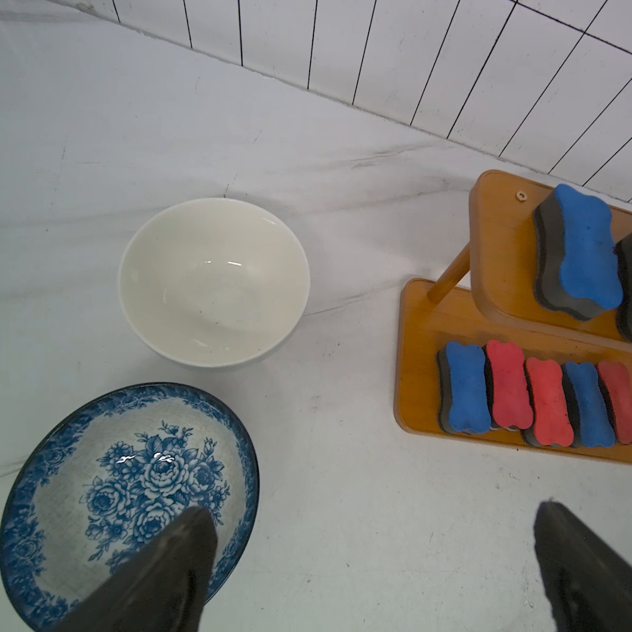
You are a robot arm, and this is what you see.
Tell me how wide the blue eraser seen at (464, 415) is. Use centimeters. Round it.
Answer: roughly 4 centimeters
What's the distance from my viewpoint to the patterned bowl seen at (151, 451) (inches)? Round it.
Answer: roughly 9 inches
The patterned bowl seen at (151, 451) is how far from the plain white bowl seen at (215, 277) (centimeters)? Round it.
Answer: roughly 13 centimeters
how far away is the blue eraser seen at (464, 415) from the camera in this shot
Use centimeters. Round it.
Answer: roughly 28 centimeters
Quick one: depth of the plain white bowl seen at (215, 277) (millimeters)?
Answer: roughly 288 millimeters
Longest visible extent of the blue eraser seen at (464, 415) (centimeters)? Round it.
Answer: roughly 7 centimeters
